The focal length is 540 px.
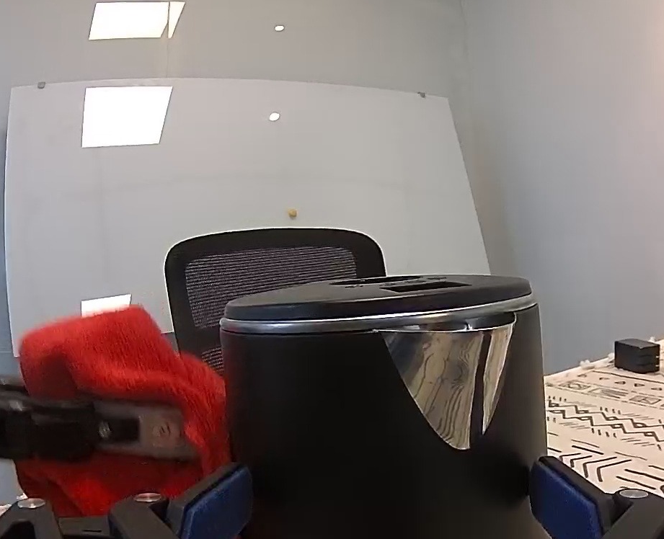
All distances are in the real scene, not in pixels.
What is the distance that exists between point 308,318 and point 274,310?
1.0cm

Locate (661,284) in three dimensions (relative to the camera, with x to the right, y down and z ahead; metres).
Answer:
(1.179, 0.022, 1.672)

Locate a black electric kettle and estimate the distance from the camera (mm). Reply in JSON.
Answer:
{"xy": [363, 453], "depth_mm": 104}

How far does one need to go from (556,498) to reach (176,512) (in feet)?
0.256

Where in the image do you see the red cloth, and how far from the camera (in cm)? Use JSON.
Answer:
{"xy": [118, 367], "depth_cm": 18.9}

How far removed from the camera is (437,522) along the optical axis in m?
0.102

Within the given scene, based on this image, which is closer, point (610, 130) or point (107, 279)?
point (107, 279)

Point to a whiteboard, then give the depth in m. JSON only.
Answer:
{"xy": [248, 172], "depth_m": 1.885}

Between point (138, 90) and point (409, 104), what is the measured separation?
1.153m

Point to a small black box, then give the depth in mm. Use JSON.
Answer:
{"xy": [637, 354], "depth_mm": 643}

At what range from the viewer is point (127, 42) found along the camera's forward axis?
72.79 inches

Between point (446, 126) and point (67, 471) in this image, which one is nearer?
point (67, 471)

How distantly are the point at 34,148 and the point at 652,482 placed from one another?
72.64 inches

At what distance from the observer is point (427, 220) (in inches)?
84.69

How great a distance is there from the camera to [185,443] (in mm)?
186

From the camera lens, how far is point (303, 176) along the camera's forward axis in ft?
6.463

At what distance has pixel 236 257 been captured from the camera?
0.943 meters

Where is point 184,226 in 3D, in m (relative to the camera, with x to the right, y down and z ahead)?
(-0.491, -0.150, 1.735)

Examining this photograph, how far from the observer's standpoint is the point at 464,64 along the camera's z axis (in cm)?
252.1

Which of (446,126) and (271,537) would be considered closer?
(271,537)

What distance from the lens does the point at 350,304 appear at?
10.9 cm
